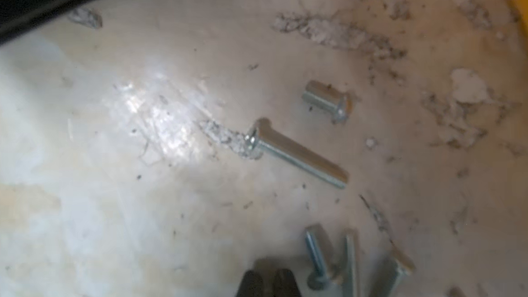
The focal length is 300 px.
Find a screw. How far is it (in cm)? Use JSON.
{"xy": [263, 139], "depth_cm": 9.0}
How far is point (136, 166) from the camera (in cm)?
9.1
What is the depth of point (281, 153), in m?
0.090
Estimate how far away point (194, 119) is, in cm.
9.0
